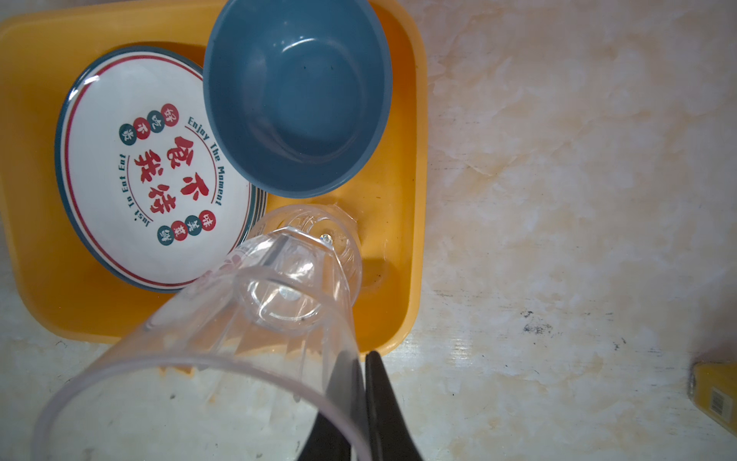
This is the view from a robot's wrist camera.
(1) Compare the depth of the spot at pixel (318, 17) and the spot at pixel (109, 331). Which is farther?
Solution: The spot at pixel (109, 331).
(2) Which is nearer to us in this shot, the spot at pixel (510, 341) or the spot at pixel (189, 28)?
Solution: The spot at pixel (189, 28).
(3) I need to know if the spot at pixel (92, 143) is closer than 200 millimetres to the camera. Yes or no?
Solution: No.
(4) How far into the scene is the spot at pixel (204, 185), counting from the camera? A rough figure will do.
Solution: Approx. 241 millimetres.
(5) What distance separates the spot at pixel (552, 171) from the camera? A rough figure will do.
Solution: Approx. 234 millimetres.
